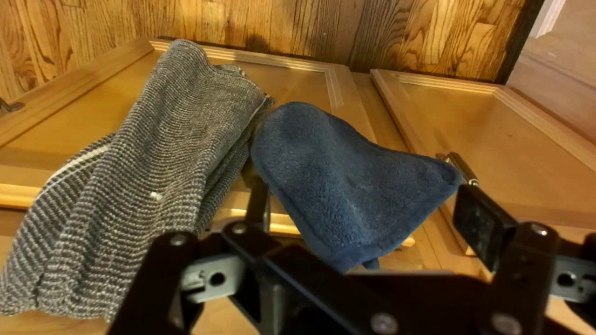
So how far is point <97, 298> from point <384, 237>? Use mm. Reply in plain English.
Between point <97, 298> and point <384, 237>, the distance is 179 mm.

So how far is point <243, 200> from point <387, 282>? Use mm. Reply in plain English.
Between point <243, 200> and point <387, 282>, the distance is 222 mm.

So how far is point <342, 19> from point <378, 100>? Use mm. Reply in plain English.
Between point <342, 19> and point <378, 100>, the distance is 271 mm.

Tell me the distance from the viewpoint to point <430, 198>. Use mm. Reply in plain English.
Point <430, 198> lies at roughly 262 mm from the camera.

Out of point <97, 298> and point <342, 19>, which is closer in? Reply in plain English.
Weighing point <97, 298> against point <342, 19> for camera distance, the nearer is point <97, 298>.

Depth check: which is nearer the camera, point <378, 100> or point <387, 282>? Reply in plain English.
Looking at point <378, 100> and point <387, 282>, what sits nearer the lens is point <387, 282>.

